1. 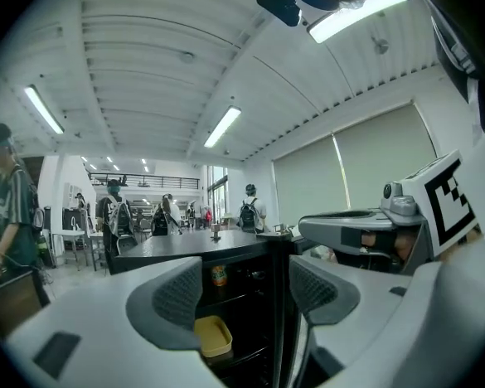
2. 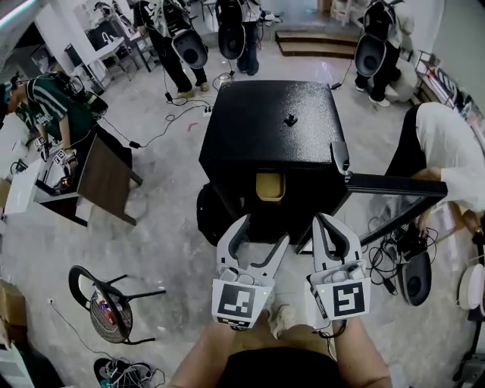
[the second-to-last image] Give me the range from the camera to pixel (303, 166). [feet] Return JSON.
{"answer_ft": 9.5}
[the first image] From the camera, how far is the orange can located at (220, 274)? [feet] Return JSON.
{"answer_ft": 1.3}
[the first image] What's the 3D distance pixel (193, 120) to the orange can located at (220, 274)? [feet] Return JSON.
{"answer_ft": 9.2}
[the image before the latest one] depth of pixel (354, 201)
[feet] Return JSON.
{"answer_ft": 6.8}
